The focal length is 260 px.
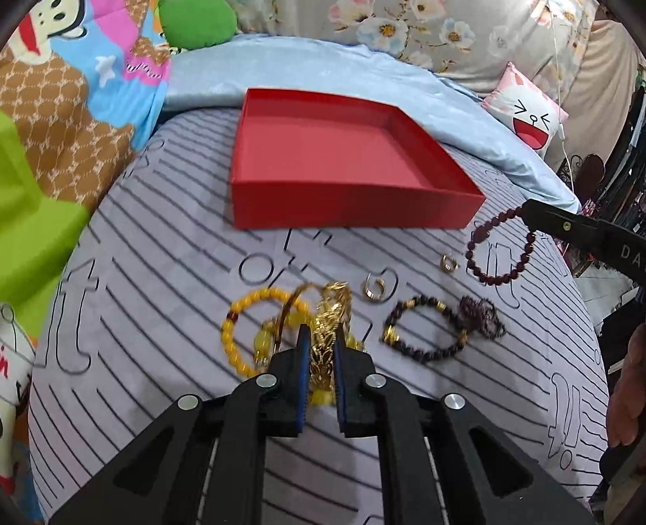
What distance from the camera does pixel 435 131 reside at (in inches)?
15.31

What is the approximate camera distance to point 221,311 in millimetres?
157

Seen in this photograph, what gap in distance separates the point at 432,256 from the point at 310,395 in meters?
0.17

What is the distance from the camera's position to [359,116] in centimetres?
36.0

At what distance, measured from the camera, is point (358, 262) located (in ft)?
0.67

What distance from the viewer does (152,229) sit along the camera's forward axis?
7.11 inches

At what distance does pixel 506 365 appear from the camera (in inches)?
6.71

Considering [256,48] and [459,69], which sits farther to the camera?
[459,69]

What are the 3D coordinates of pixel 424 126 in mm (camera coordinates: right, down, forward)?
(179, -239, 384)

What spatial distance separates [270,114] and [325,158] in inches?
5.15

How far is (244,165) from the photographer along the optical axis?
250mm

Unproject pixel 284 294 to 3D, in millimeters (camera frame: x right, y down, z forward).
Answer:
(-26, 22, 173)

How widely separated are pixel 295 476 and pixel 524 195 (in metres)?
0.69

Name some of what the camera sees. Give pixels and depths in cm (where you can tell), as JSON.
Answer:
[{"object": "dark chain", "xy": [483, 317]}, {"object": "yellow bead bracelet", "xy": [235, 323]}, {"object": "open red box", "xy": [353, 201], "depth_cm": 19.6}, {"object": "gold chain bracelet", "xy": [334, 302]}, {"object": "dark red bead bracelet", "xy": [471, 254]}]

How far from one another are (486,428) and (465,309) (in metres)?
0.16

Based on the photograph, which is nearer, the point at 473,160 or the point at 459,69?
the point at 473,160

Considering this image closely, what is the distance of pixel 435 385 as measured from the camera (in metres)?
0.15

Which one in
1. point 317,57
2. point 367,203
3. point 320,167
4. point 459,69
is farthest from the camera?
point 459,69
